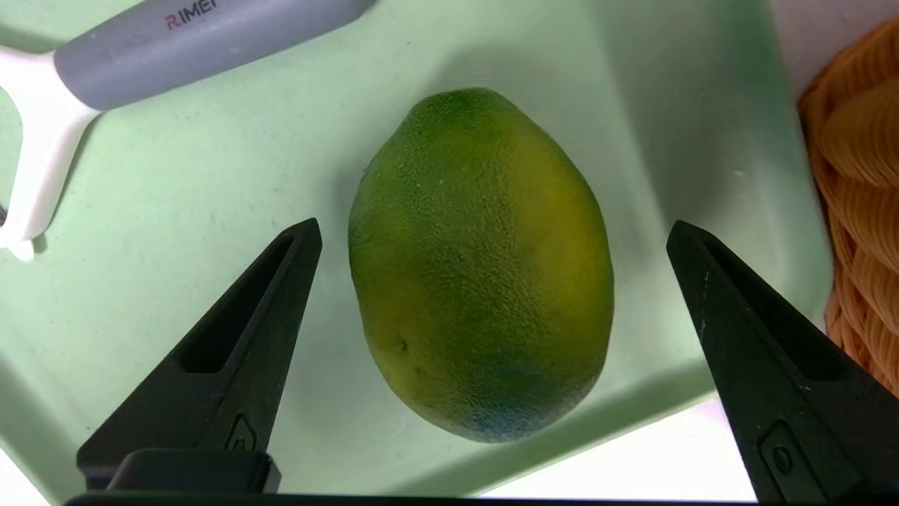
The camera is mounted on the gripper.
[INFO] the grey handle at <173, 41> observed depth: 11.3 centimeters
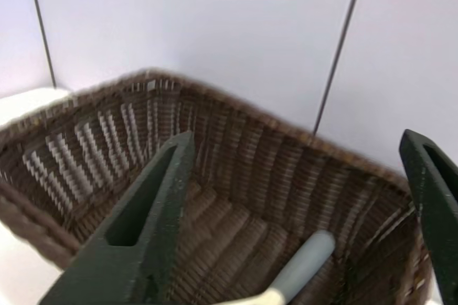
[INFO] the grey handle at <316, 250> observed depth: 32.4 centimeters
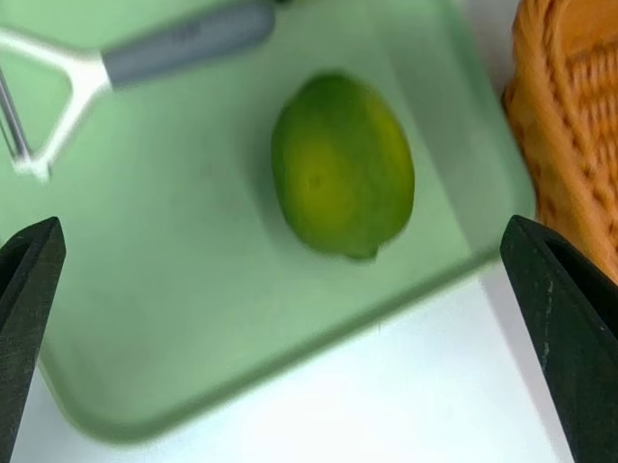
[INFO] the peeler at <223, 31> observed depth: 27.9 centimeters
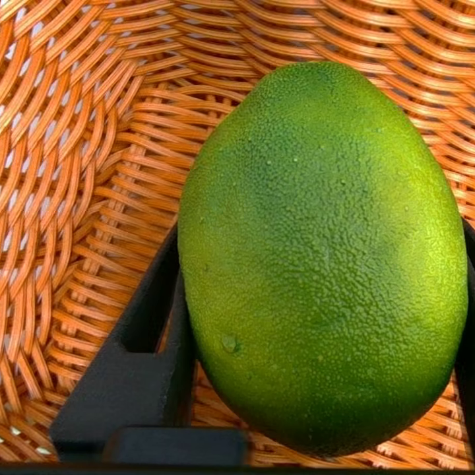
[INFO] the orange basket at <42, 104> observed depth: 12.4 centimeters
